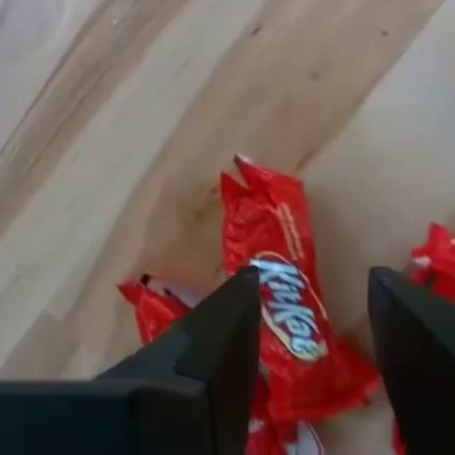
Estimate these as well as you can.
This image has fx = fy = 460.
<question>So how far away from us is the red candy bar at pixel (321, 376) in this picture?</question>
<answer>~13.7 centimeters</answer>
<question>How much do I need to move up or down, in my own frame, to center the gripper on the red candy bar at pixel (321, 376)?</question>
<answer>Down 4.0 centimeters</answer>
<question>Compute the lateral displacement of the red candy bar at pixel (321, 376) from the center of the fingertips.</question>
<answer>Right 0.4 centimeters</answer>
